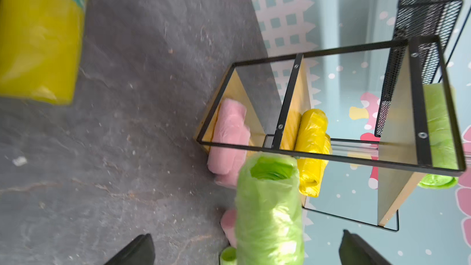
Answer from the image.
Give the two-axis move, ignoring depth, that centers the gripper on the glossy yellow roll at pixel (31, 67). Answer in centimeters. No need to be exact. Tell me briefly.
Shift it 17 cm to the left and 7 cm up.

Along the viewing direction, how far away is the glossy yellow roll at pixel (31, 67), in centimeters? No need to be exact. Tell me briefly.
It's roughly 15 cm from the lens.

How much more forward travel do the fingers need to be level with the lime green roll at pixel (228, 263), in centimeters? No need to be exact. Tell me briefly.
22 cm or so.

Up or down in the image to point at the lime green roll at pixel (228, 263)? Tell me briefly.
Nudge it down.

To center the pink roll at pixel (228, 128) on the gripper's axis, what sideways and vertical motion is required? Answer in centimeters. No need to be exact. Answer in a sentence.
It's 3 cm to the left and 7 cm down in the gripper's frame.

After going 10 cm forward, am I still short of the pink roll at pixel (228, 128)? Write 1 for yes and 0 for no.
1

